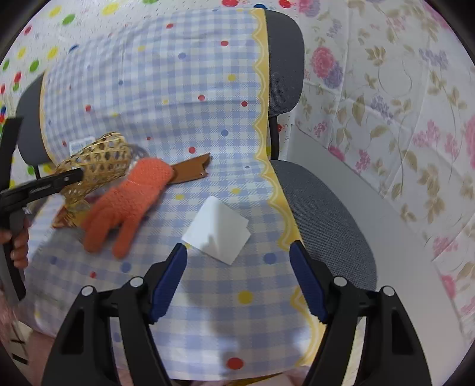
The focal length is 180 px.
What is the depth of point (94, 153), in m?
0.212
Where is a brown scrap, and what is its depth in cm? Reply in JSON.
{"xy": [193, 172], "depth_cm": 31.9}
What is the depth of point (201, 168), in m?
0.326
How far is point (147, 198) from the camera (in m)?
0.241
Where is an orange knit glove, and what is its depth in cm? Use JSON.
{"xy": [128, 202], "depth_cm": 21.9}
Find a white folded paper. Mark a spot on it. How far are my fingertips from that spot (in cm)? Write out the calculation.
Where the fingertips would meet: at (238, 250), depth ≈ 12.9 cm
White folded paper: at (216, 228), depth ≈ 20.4 cm
Forward = object depth - fingertip depth = 20.4 - 12.9 = 7.5 cm
Right of the fingertips ≈ -2.4 cm
Down from the fingertips ≈ -0.4 cm
Total distance = √(forward² + right² + down²) = √(7.5² + (-2.4)² + (-0.4)²) = 7.9 cm
